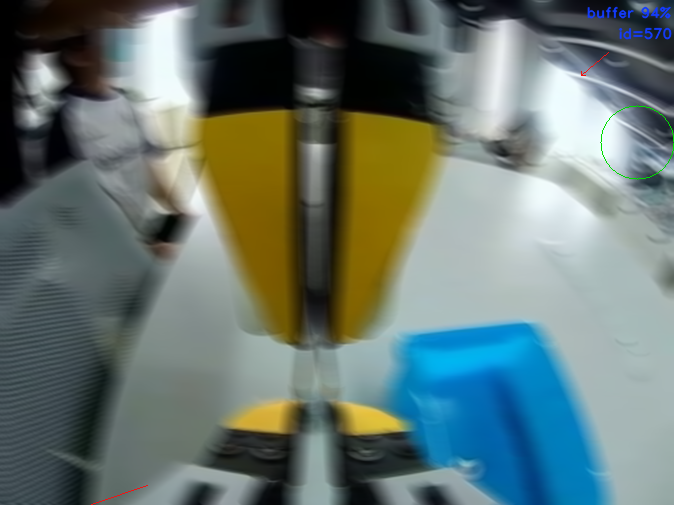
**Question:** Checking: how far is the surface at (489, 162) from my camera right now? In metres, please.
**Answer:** About 1.78 metres.

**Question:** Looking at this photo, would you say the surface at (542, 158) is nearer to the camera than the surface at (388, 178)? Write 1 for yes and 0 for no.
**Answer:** 0

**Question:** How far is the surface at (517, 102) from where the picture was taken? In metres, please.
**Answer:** About 2.72 metres.

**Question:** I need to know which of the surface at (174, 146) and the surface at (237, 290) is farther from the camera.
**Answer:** The surface at (174, 146).

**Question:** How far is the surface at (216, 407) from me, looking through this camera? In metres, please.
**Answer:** About 0.16 metres.

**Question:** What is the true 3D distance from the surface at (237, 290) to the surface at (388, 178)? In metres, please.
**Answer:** About 0.23 metres.

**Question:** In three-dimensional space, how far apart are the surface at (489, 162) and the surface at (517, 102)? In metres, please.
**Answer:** About 2.05 metres.

